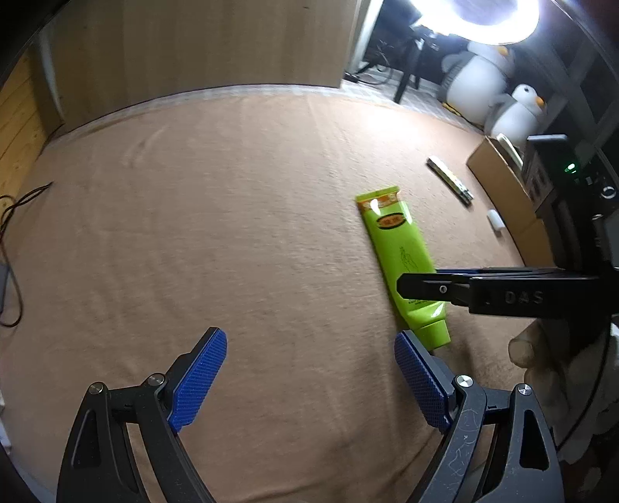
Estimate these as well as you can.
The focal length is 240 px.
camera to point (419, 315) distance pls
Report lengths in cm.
17.1 centimetres
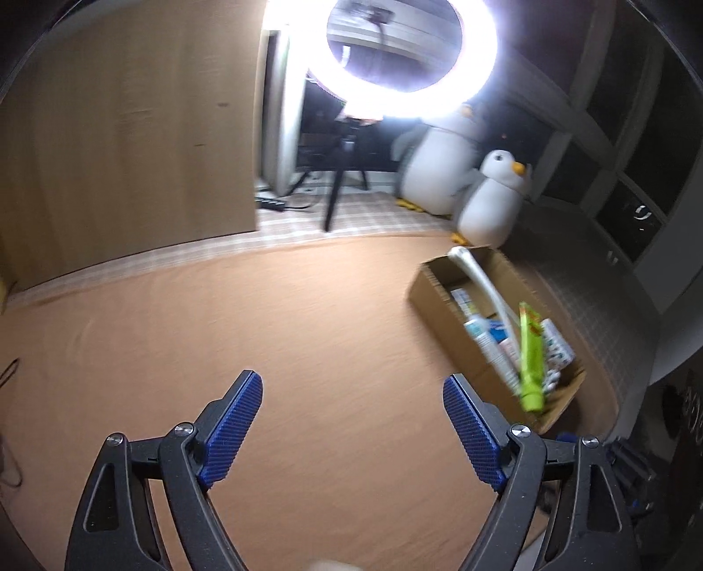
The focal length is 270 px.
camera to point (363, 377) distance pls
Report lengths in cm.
28.7 centimetres
